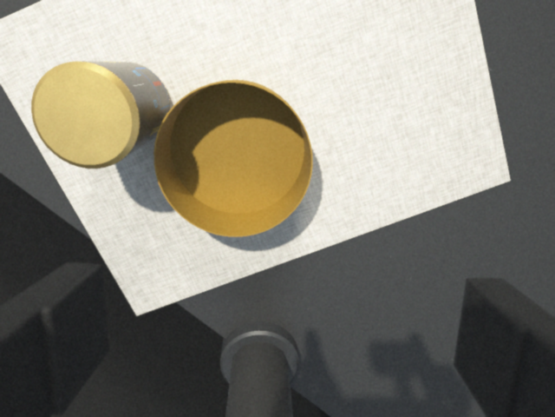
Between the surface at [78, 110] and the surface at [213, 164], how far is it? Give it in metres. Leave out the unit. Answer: 0.15
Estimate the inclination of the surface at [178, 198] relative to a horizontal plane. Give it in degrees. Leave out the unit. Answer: 89
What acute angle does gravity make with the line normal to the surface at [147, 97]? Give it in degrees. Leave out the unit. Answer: 90
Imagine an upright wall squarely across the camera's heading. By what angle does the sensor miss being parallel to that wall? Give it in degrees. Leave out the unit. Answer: 71
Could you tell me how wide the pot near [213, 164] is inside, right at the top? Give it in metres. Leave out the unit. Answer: 0.13
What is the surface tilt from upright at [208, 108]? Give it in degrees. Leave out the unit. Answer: 90
